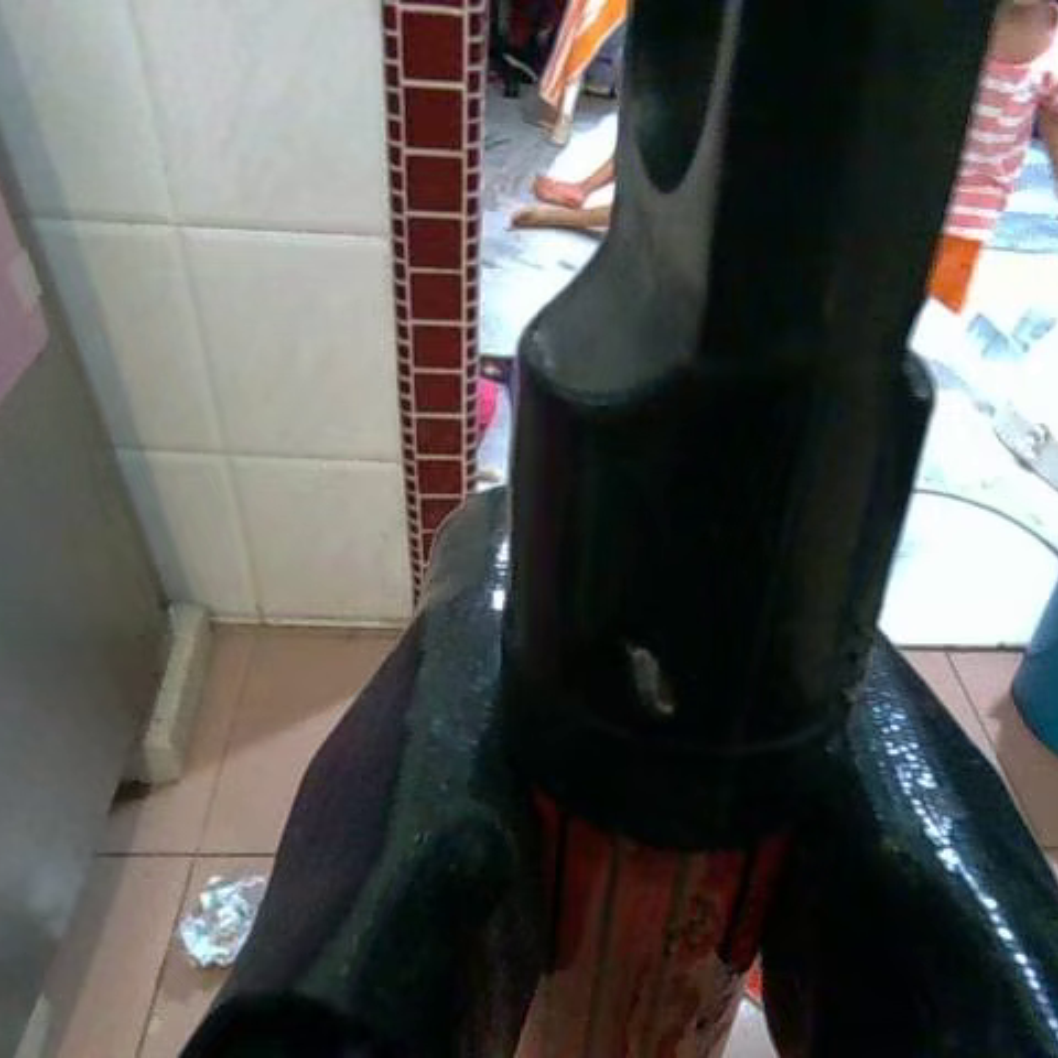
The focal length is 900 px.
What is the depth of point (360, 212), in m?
0.765
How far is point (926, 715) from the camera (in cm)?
6.6
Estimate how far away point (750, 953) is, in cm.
7.1
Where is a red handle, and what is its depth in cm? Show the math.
Position in the image: (642, 979)
Edge pixels: (558, 931), (758, 949)
Apparent size = sqrt((758 - 558)^2 + (949 - 931)^2) = 201 px
Physical size ≈ 1.6 cm
Distance = focal length * physical size / apparent size = 900 * 1.6 / 201 = 7.2 cm
